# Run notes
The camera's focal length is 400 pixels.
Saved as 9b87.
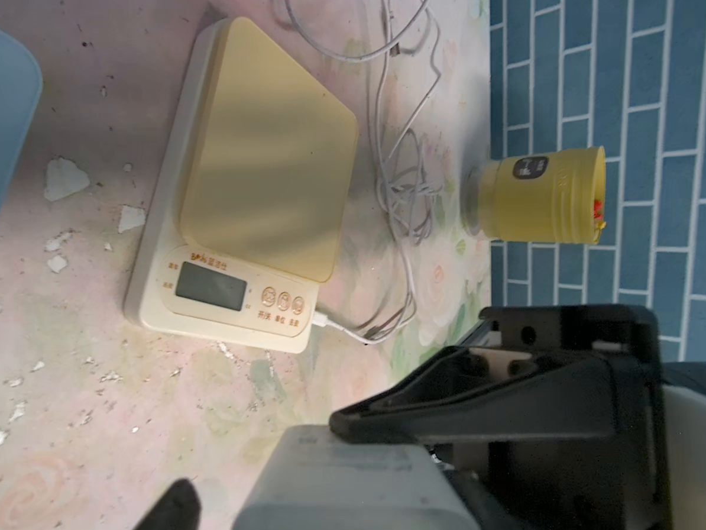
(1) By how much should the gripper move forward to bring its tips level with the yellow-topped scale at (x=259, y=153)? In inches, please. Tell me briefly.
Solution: About 6.9 in along the axis.
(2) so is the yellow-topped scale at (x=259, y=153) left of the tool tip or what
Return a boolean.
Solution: true
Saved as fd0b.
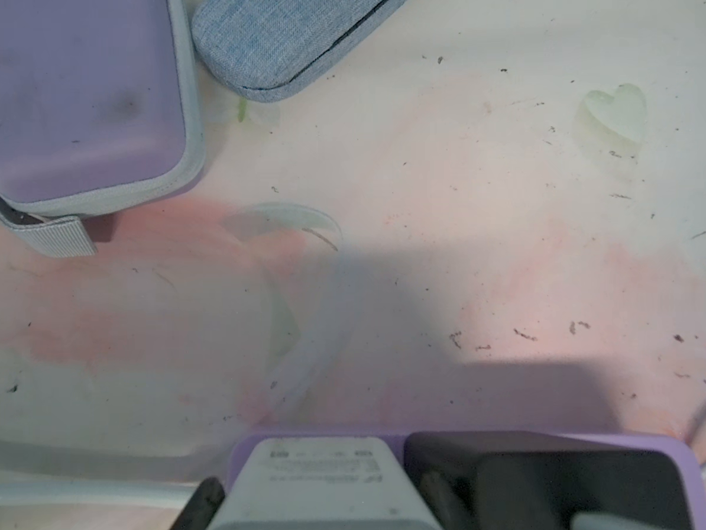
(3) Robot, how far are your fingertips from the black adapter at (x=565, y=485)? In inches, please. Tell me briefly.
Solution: About 2.1 in from the black adapter at (x=565, y=485).
